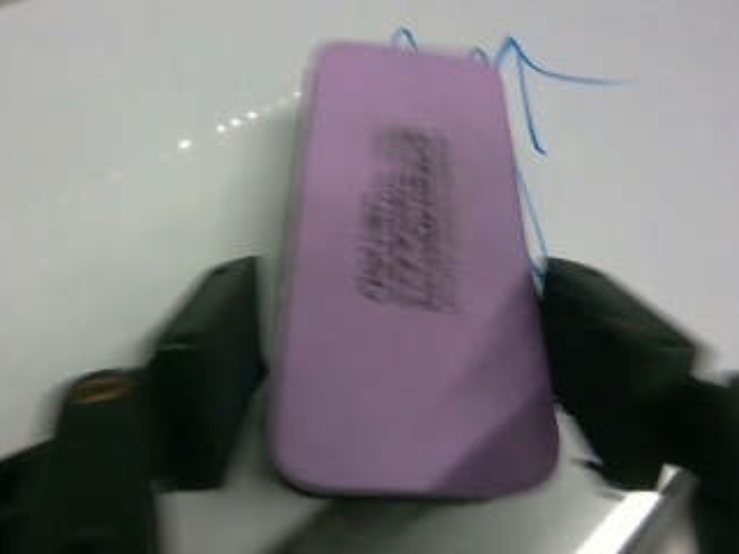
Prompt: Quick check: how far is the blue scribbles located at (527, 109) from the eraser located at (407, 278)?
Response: ~111 millimeters.

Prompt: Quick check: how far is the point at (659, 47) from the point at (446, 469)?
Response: ~204 millimeters.

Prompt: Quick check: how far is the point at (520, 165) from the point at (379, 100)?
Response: ~67 millimeters.

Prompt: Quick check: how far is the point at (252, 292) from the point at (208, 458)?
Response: ~31 millimeters.

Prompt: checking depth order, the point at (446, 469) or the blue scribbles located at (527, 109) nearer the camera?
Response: The point at (446, 469).

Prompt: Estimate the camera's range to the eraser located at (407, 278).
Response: ~90 millimeters.

